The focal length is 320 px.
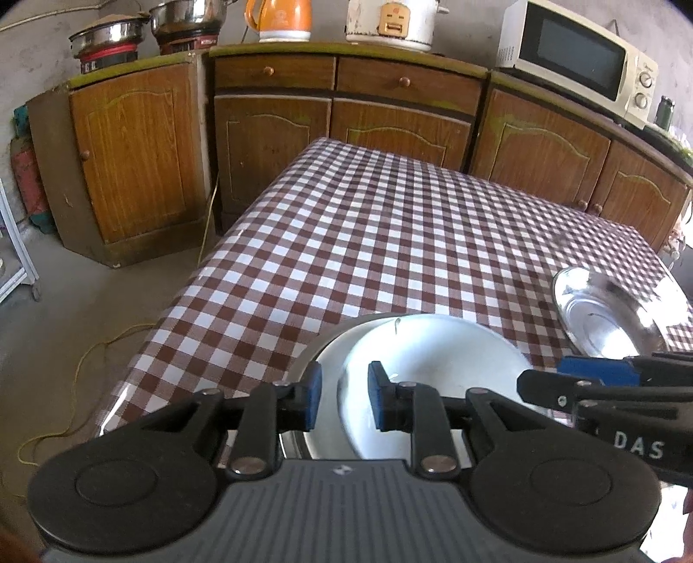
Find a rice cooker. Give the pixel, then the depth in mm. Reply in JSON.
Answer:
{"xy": [392, 21], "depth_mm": 629}

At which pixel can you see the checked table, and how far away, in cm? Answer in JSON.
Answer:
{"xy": [368, 242], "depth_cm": 39.2}

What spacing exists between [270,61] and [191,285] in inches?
28.72

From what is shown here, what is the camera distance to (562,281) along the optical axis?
33.7cm

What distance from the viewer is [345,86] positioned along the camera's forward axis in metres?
0.705

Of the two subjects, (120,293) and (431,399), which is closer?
(431,399)

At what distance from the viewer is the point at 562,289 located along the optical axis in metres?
0.329

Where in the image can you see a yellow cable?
(82, 360)

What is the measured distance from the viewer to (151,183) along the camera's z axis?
83.4 centimetres

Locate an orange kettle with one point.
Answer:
(279, 19)

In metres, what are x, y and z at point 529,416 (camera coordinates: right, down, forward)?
(0.053, 0.035, 0.077)

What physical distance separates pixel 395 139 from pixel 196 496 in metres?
0.864

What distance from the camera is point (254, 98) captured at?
29.98 inches

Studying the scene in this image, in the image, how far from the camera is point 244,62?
2.269ft

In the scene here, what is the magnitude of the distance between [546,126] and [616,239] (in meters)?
0.330

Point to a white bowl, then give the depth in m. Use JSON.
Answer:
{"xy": [438, 364], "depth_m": 0.183}

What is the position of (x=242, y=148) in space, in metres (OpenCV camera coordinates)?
(-0.312, -0.442, 0.873)

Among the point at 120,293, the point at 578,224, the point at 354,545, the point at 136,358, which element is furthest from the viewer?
the point at 120,293

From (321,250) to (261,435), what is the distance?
30.6 cm

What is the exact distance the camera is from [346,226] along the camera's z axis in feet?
1.349

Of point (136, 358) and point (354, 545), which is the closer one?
point (354, 545)

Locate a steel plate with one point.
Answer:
(305,361)

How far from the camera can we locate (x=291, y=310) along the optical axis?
0.295 meters
